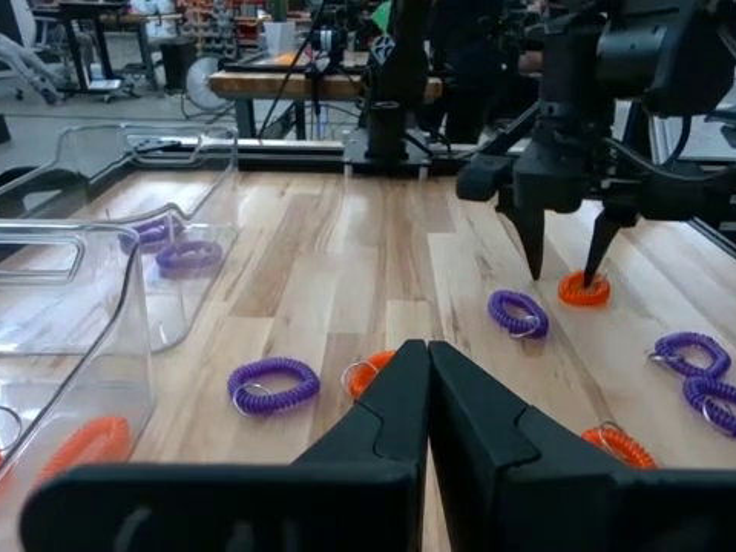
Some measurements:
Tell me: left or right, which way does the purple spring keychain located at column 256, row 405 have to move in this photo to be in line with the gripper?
right
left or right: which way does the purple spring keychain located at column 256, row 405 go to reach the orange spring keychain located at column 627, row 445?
right
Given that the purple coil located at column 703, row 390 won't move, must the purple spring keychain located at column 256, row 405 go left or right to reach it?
right
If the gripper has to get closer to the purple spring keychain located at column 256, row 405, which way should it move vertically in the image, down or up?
down
